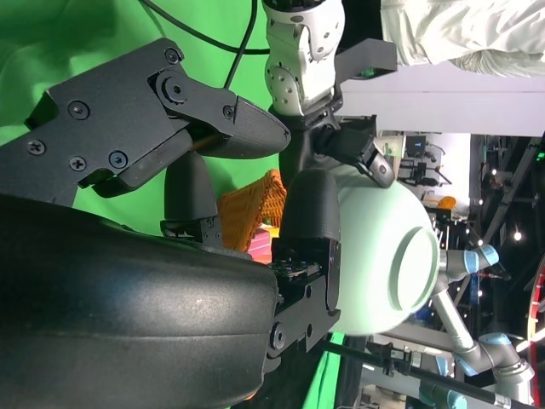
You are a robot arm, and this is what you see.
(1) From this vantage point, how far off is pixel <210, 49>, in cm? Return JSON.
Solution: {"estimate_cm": 43.1}
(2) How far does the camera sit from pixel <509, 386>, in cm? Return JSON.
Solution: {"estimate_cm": 128.6}
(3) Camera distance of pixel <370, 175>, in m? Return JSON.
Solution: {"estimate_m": 0.320}
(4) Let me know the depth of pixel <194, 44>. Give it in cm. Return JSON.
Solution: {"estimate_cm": 40.0}
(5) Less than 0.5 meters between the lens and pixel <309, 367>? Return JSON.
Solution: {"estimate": false}
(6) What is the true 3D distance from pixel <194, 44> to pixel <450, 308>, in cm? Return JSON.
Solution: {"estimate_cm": 134.4}
